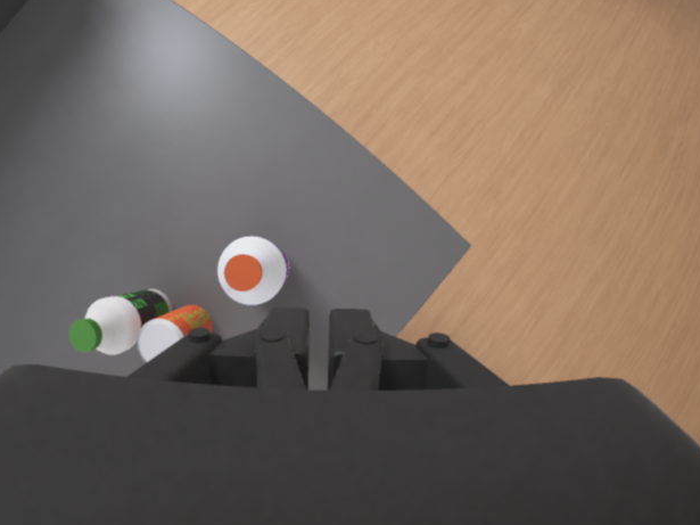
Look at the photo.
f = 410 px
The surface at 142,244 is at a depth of 495mm.
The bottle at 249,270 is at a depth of 318mm.
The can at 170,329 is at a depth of 372mm.
